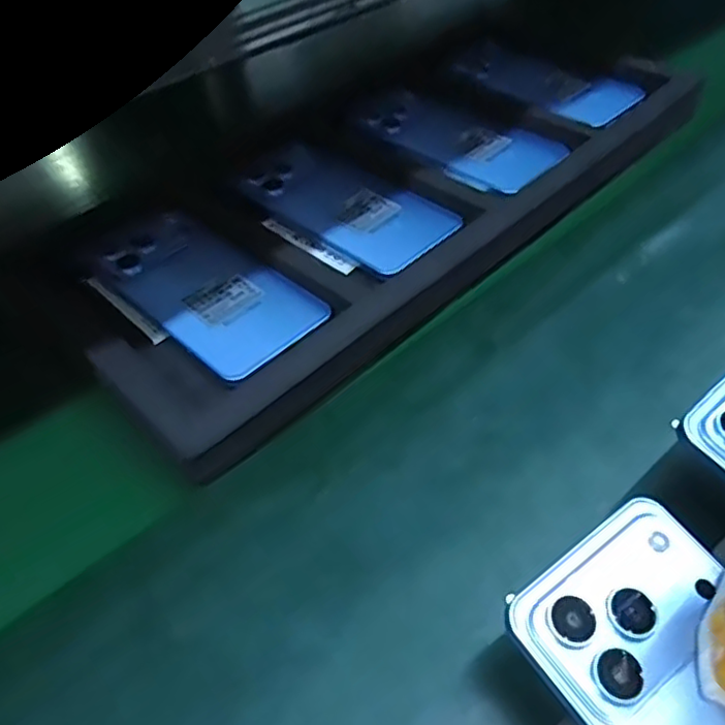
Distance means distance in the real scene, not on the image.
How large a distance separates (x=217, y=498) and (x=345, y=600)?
0.246 feet

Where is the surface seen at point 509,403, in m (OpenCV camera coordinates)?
(0.075, 0.021, 0.337)

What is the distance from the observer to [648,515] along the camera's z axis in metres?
0.242

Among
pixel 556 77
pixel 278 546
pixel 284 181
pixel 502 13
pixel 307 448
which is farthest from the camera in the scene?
pixel 502 13

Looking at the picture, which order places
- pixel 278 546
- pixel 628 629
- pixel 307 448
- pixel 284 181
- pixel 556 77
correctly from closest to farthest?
pixel 628 629, pixel 278 546, pixel 307 448, pixel 284 181, pixel 556 77

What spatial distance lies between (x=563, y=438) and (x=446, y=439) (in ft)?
0.185

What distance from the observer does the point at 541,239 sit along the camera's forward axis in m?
0.416

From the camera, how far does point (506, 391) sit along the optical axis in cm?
34.1

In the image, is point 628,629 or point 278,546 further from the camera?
point 278,546

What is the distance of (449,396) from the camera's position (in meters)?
0.342

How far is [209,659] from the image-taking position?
25.5 cm

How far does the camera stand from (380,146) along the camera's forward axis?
47.9cm

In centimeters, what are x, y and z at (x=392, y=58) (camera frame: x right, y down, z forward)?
(9.3, -92.8, 201.6)

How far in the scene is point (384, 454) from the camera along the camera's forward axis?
319mm

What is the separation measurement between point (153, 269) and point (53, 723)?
0.253m

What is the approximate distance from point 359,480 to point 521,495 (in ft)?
0.243

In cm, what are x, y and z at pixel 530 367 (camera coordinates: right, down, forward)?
(8.9, 0.2, 35.1)

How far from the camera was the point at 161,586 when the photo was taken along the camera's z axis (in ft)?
0.899

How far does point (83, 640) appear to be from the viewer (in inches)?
10.36

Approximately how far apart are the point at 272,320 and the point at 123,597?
165 mm

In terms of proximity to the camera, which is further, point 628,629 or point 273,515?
point 273,515

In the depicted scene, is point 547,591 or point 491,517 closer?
point 547,591

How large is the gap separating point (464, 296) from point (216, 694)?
245mm
